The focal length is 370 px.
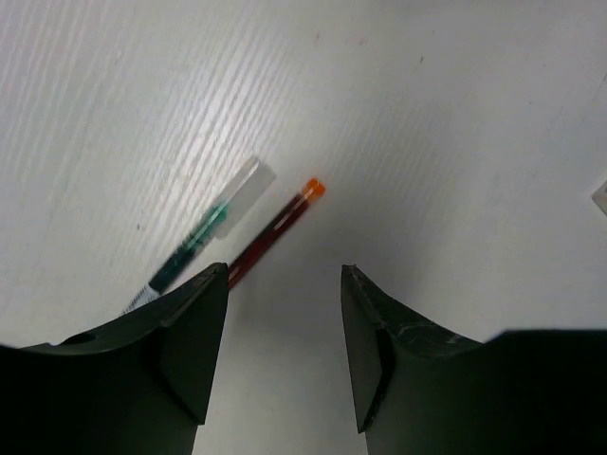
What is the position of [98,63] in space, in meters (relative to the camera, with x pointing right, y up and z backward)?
(-0.094, 0.080, -0.175)

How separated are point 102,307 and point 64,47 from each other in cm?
12.8

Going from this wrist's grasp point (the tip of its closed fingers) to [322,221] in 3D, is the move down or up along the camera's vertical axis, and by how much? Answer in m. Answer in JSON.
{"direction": "up", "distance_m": 0.022}

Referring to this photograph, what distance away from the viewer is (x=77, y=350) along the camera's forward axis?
2.46 inches

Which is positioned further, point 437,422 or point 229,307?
point 229,307

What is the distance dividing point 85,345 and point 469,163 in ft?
0.615

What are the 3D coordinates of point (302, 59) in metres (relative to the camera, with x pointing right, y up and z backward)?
(0.003, 0.083, -0.180)

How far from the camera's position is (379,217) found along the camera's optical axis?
7.63 inches

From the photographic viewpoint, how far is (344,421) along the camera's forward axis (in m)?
0.211

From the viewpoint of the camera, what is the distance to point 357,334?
0.350 ft

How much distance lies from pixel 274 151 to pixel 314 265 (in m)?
0.062

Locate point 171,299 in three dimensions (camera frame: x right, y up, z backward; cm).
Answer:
(-3.5, -1.9, -10.4)

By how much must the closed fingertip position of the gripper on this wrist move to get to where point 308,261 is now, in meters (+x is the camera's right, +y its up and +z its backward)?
(0.012, 0.001, -0.046)

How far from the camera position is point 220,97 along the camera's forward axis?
0.180 m

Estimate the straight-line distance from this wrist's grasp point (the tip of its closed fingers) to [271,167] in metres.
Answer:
0.062

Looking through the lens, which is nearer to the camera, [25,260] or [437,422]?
[437,422]

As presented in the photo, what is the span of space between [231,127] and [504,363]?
16.7 centimetres

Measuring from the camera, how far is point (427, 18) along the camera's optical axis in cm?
18.0

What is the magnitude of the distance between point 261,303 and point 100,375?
144 mm

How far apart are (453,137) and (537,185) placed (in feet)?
0.174

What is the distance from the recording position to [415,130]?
188 mm

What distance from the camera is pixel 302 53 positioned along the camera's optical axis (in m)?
0.179

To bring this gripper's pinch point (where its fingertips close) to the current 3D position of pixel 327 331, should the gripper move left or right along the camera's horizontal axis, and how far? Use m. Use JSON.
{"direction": "right", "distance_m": 0.022}

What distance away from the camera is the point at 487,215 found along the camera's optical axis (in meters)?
0.197
